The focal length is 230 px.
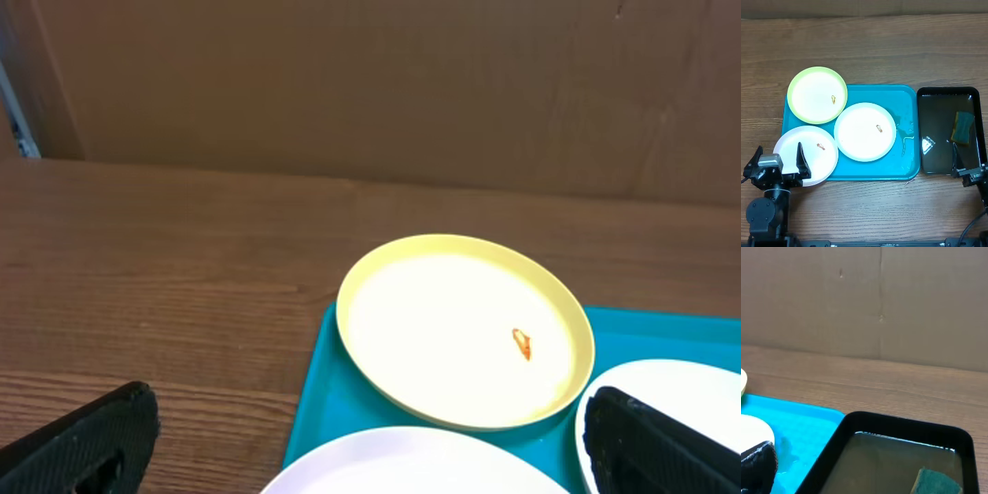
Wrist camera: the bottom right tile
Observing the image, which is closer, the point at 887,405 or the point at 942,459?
the point at 942,459

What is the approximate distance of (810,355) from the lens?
0.682 meters

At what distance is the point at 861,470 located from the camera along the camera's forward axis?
303 millimetres

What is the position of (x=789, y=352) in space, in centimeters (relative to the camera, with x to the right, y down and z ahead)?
(-22.1, -5.3, 70.0)

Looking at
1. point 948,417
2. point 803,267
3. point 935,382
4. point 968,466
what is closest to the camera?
point 968,466

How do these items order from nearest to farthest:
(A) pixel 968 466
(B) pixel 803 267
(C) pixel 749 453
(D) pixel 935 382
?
1. (C) pixel 749 453
2. (A) pixel 968 466
3. (D) pixel 935 382
4. (B) pixel 803 267

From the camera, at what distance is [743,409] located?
0.436 meters

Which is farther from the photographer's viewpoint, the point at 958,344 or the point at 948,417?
the point at 958,344

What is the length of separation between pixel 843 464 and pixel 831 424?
9.1 cm

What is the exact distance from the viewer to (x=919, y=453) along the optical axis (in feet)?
1.076

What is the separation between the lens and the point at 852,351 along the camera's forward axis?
66.2 cm

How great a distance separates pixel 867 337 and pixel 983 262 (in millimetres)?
328

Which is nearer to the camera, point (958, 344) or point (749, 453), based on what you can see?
point (749, 453)

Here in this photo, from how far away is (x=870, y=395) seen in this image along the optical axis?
1.574 ft

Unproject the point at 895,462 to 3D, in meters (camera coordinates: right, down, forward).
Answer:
(0.044, 0.128, 0.314)

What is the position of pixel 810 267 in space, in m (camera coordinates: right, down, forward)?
(-0.136, -0.260, 0.587)

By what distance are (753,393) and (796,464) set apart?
0.232 m

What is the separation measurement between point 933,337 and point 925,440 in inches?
12.28

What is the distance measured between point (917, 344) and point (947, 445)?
1.048 feet

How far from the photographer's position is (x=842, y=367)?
60.4 centimetres

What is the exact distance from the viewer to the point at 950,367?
59.5 centimetres

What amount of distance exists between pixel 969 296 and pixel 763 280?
54.3 centimetres

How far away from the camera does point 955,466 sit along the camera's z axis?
11.89 inches
